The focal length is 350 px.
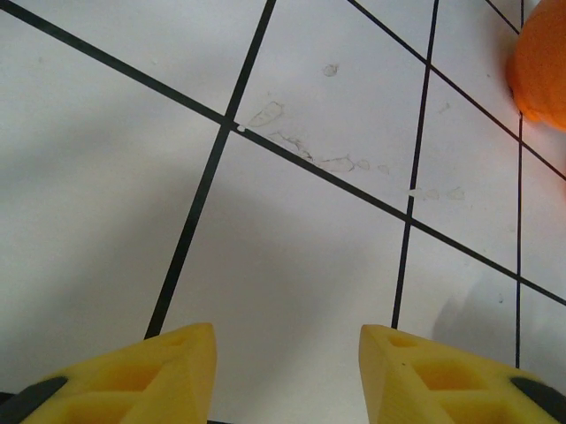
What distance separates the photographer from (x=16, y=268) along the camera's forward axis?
0.299 feet

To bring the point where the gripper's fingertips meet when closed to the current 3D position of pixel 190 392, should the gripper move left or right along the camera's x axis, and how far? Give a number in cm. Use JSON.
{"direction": "left", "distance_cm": 2.0}

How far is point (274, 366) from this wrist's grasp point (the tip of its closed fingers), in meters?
0.035

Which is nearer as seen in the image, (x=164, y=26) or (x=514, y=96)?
(x=164, y=26)

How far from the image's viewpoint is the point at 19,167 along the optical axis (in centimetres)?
9.6

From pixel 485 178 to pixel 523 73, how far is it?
0.268ft

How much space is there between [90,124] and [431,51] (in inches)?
7.60

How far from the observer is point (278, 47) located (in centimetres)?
14.9

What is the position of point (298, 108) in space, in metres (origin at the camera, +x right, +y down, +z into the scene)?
(0.007, -0.045, 0.149)

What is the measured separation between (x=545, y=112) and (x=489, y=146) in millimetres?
51

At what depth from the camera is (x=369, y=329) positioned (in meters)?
0.086

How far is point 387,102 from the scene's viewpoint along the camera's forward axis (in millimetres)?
179

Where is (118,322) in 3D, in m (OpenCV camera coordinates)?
(-0.047, 0.032, 0.101)

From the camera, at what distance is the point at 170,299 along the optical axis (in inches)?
4.31

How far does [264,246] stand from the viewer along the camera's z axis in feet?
0.424

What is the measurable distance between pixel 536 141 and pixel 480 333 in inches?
6.37

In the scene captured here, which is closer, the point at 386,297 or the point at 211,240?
the point at 211,240

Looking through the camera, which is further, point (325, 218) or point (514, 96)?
point (514, 96)

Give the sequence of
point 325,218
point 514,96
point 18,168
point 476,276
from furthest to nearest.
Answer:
point 514,96 → point 476,276 → point 325,218 → point 18,168

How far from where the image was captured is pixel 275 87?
0.145 metres

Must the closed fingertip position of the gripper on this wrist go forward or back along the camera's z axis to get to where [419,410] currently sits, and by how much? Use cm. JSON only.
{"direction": "back", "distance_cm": 3.8}

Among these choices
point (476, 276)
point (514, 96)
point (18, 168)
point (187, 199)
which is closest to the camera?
point (18, 168)

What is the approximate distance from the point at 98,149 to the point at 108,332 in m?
0.055

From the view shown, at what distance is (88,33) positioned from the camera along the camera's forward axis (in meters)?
0.111

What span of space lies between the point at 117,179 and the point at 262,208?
0.050 meters

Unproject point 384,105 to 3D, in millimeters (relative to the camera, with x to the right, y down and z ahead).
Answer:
(52, -55, 177)

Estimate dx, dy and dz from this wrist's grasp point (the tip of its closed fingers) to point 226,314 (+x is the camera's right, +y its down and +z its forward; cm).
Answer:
(-2.0, 0.0, 2.4)
